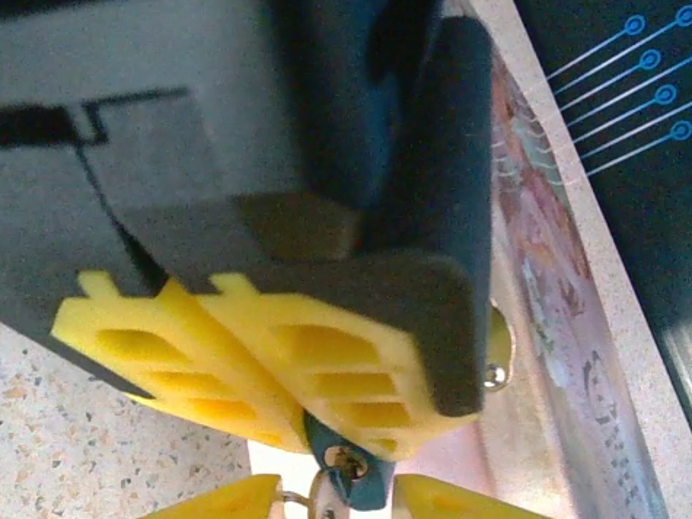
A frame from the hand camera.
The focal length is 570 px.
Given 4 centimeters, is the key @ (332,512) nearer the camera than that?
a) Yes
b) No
b
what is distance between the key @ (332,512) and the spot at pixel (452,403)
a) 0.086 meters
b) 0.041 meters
b
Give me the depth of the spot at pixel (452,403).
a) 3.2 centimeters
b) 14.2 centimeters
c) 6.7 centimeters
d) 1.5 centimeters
c
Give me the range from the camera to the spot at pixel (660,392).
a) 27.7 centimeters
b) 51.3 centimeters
b
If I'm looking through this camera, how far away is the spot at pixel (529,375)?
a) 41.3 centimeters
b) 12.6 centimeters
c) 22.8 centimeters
b
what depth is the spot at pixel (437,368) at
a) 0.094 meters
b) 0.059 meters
b
